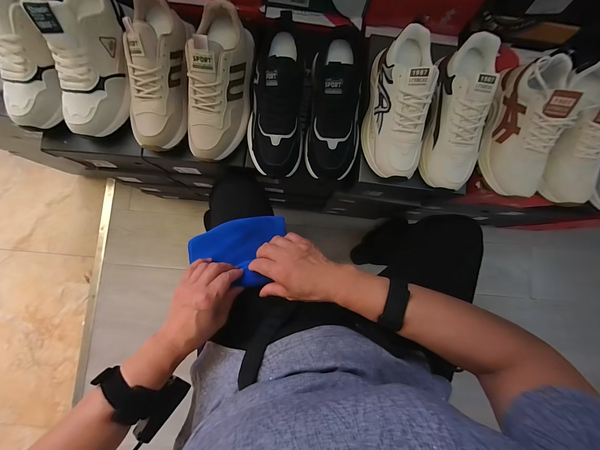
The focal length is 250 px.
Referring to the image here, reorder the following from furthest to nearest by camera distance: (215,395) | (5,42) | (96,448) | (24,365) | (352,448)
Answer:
(24,365)
(5,42)
(215,395)
(96,448)
(352,448)

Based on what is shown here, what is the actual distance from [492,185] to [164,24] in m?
0.661

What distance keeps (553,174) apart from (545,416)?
0.458 m

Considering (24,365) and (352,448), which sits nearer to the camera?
(352,448)

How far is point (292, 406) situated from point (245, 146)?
1.448ft

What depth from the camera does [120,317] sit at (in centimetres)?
91.5

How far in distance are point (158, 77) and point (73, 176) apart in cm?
81.1

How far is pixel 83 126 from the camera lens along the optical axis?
17.90 inches

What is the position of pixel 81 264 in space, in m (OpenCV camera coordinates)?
(-0.810, 0.146, 0.937)

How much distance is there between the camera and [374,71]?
0.496 m

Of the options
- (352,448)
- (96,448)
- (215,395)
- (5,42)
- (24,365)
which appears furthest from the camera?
(24,365)

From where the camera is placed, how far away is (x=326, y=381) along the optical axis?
0.255 meters

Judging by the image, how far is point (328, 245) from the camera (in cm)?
102.6

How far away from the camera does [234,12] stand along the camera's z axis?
417 mm

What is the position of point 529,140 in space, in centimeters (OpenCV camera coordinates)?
(40.6, -14.9, 44.5)

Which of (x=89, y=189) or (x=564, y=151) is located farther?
(x=89, y=189)

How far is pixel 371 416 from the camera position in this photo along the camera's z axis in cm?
18.4

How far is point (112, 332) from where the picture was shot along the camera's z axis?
0.899 m

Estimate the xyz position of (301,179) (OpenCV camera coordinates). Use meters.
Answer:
(0.003, -0.130, 0.727)

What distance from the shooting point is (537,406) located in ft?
0.687

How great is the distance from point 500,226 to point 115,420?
4.082ft

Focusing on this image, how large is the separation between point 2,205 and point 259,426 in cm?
133.9

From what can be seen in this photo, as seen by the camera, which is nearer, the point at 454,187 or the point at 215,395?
the point at 215,395
